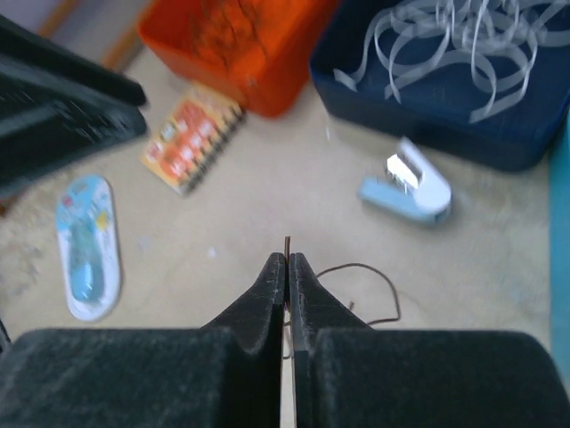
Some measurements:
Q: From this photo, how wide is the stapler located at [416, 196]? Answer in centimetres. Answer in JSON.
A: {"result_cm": 5.7}
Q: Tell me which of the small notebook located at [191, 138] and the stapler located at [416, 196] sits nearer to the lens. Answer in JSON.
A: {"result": "stapler"}
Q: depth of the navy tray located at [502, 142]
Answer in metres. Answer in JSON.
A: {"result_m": 0.247}
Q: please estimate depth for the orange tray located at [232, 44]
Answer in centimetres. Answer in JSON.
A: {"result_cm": 42.4}
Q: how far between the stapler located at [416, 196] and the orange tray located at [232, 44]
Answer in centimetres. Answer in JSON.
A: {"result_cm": 27.6}
